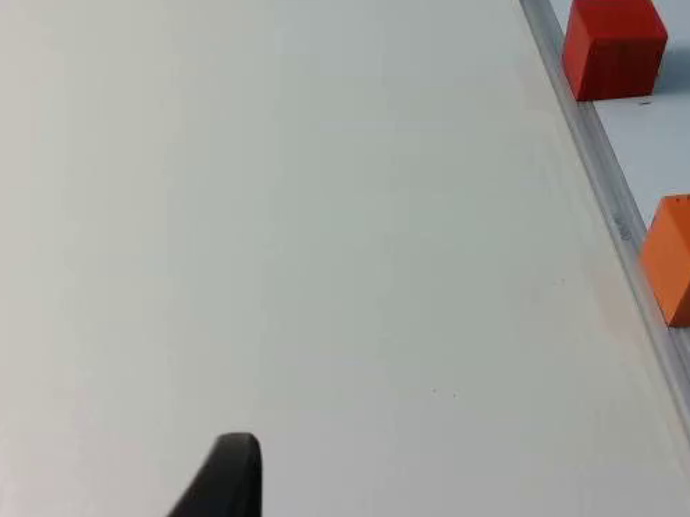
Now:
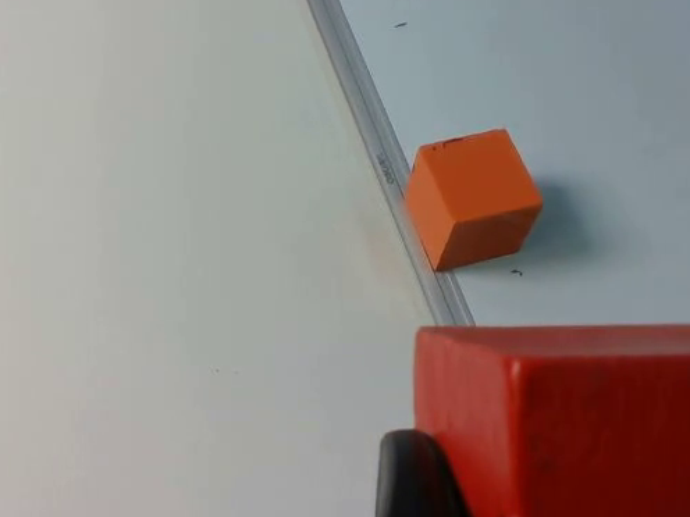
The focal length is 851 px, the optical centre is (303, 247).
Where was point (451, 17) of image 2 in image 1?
out of view
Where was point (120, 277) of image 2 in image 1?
[351, 295]
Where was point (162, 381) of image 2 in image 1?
[380, 390]
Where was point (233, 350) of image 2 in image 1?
[451, 373]
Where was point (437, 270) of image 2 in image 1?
[671, 325]
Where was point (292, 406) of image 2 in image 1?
[507, 433]
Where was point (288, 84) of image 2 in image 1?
[526, 147]
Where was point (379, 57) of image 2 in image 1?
[620, 130]
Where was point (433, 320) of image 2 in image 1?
[663, 374]
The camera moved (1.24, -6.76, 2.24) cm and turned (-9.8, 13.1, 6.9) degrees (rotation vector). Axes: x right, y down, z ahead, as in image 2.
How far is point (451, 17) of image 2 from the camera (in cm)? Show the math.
Match in image 1: out of view, so can't triangulate
Estimated depth ≈ 56.0 cm
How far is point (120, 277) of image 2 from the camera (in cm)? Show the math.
Match in image 1: (351, 295)
Lens distortion: small
Corrected for the turn = (351, 295) rotated by (9.8, -13.1, -6.9) degrees = (151, 154)
Disparity in y = 154 - 277 = -123 px
Pixels from centre = 154 - 247 = -93 px
Depth = (focal length × move down - pixels from centre × move ahead) / disparity = (851 × (-6.76) - (-93) × 2.24) / (-123) = (-5752.76 - (-208.32)) / (-123) = -5544.44 / (-123) = 45.1 cm
